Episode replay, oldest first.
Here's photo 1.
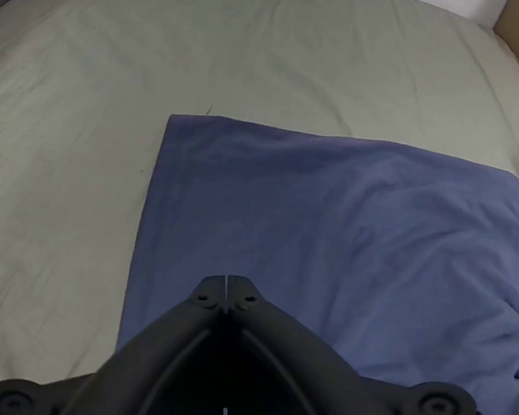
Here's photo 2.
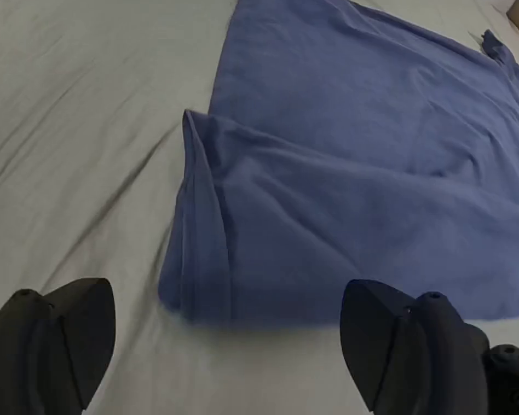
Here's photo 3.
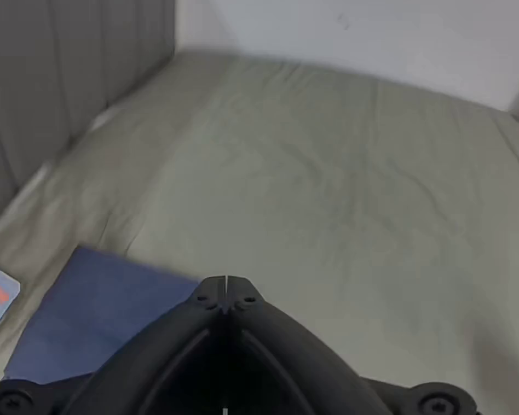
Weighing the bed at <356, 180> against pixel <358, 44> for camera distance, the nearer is the bed at <356, 180>.
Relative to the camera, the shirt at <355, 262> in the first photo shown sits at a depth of 274 mm.
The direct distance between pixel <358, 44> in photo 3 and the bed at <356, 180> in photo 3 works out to 642 mm.
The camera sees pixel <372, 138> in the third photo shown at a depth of 683 mm.
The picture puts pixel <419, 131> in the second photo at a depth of 262 mm.
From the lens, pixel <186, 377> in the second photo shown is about 139 mm away.
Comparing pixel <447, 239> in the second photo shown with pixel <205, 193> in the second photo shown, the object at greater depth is pixel <447, 239> in the second photo shown.
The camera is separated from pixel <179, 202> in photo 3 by 481 mm.
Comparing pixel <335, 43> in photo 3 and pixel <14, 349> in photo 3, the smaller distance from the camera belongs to pixel <14, 349> in photo 3.
